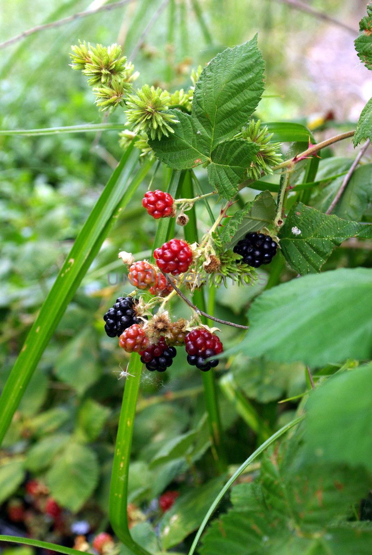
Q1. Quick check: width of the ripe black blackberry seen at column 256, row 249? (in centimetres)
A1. 1.6 centimeters

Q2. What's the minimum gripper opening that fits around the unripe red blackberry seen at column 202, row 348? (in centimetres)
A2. 1.8 centimeters

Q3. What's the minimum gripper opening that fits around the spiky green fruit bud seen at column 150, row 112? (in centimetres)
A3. 2.3 centimeters

